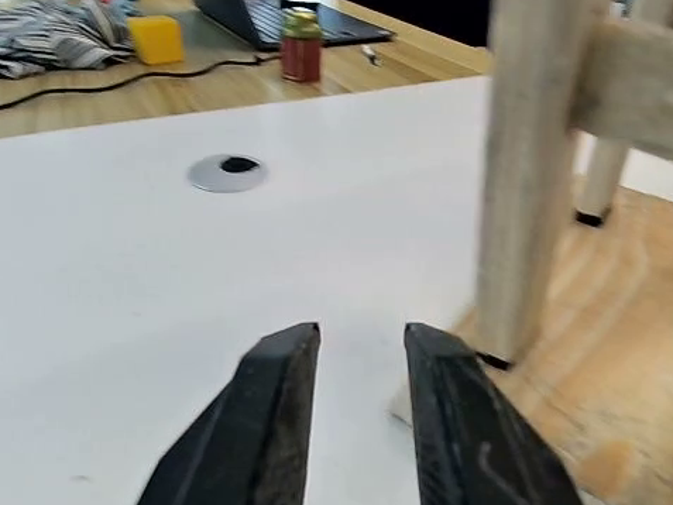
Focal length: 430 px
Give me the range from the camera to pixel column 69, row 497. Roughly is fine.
Depth: 16 centimeters.
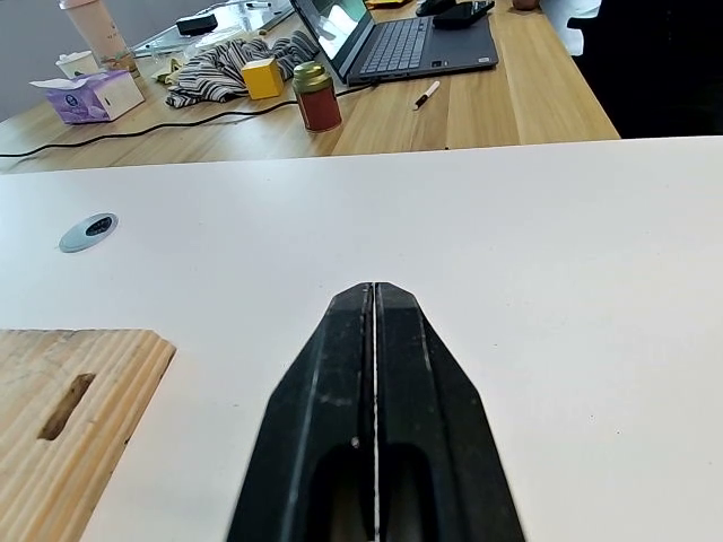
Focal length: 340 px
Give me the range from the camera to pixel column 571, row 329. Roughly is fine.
Depth: 21 centimeters.
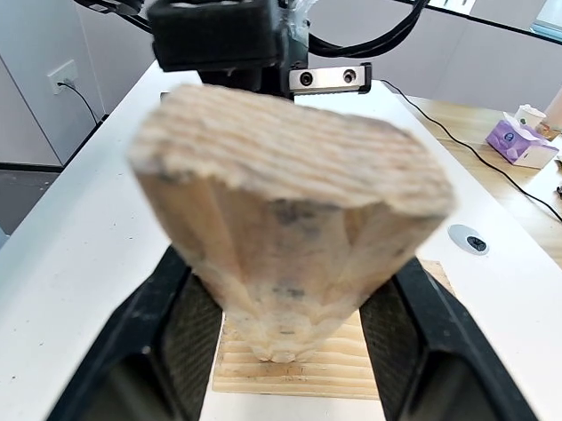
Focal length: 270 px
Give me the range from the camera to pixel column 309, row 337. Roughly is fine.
Depth: 9 centimeters.
